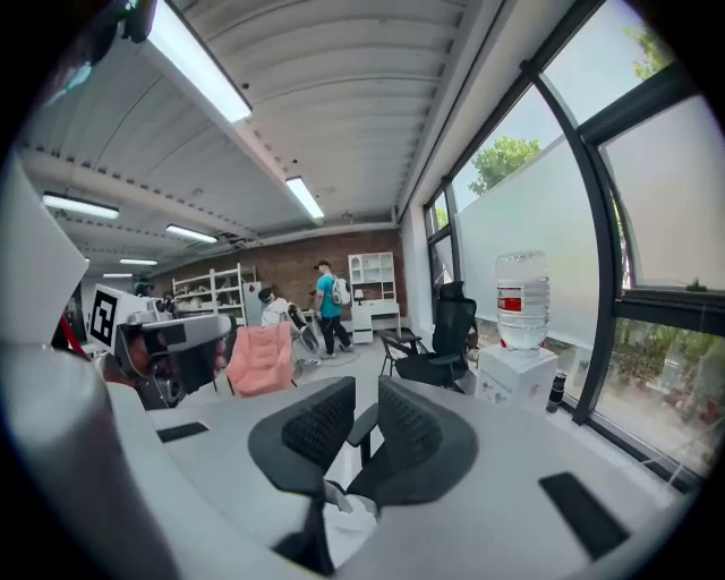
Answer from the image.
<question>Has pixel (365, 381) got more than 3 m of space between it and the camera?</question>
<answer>No</answer>
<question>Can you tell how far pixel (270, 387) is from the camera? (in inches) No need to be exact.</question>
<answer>Approx. 61 in</answer>
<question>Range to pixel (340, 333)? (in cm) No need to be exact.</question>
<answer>Approx. 339 cm</answer>
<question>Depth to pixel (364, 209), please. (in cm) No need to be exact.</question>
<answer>Approx. 393 cm</answer>
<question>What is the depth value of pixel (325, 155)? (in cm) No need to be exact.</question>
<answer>Approx. 201 cm</answer>
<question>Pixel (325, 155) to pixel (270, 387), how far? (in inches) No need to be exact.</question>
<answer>Approx. 118 in</answer>
